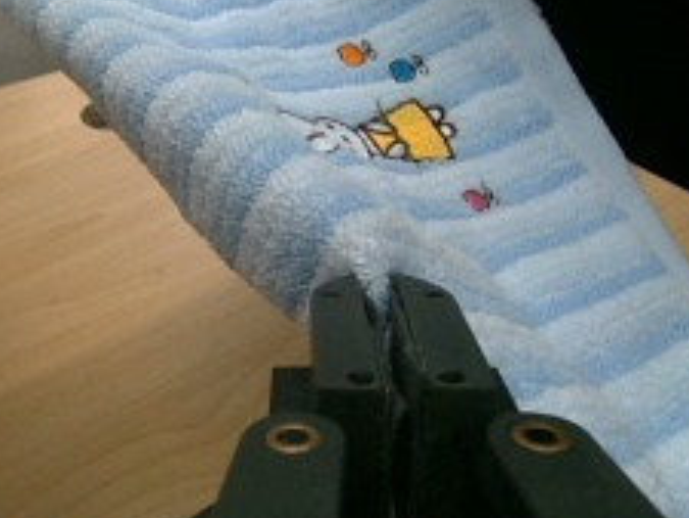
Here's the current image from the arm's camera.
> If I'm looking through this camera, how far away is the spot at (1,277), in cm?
33.9 cm.
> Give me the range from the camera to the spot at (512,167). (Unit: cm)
19.4 cm.
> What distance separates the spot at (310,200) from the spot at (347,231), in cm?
1.0 cm.
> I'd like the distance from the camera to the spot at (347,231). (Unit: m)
0.126 m.
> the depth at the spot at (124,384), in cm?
29.4 cm.
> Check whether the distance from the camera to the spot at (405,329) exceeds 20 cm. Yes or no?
No.
